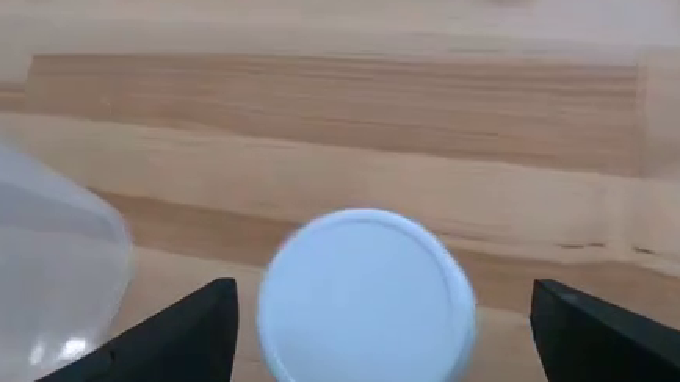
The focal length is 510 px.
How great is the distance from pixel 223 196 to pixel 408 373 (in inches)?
4.05

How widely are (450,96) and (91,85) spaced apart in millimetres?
137

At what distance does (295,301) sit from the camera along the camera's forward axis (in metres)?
0.099

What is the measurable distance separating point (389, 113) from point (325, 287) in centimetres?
8.4

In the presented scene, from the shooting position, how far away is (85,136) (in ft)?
0.634

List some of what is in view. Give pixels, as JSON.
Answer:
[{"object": "sixth pill bottle", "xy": [365, 313]}]

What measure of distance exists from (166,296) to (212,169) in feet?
0.148

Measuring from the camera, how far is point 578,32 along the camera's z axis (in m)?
0.161

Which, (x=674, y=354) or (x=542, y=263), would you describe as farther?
(x=542, y=263)

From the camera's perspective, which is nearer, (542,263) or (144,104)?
(542,263)

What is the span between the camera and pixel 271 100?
17.9 centimetres

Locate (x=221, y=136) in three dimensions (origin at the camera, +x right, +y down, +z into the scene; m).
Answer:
(-0.041, -0.019, 0.180)

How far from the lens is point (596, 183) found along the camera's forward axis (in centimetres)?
14.6

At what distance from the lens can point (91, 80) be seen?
20.0 centimetres

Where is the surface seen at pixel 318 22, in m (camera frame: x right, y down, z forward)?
(-0.007, -0.060, 0.184)

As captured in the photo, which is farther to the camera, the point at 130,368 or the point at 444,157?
the point at 444,157

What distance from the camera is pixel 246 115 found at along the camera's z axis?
0.591 ft

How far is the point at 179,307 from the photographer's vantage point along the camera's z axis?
0.089m
